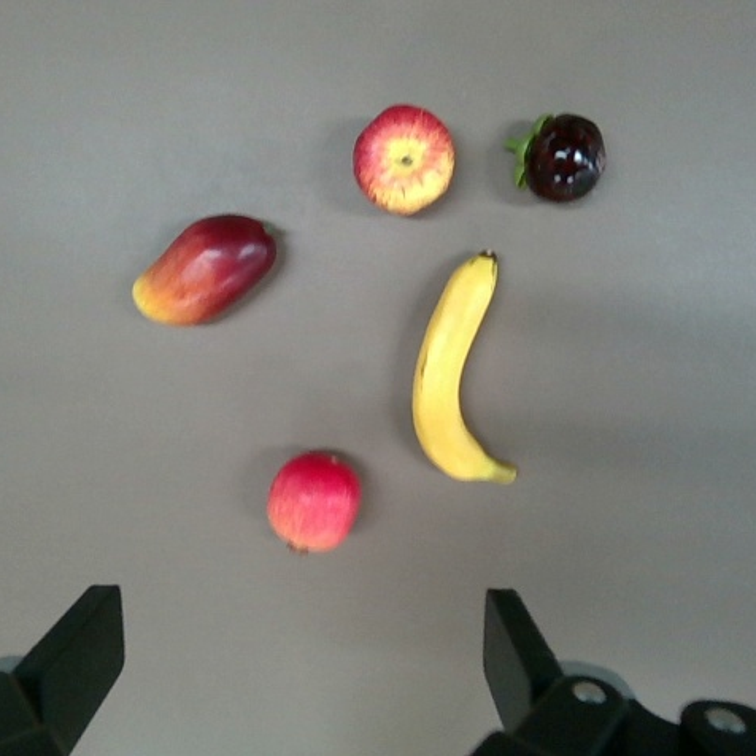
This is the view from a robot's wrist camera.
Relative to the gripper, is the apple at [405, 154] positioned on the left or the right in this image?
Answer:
right
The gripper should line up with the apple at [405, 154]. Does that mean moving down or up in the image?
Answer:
up
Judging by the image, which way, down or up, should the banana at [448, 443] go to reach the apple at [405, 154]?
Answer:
up
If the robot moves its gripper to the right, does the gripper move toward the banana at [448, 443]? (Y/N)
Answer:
Y
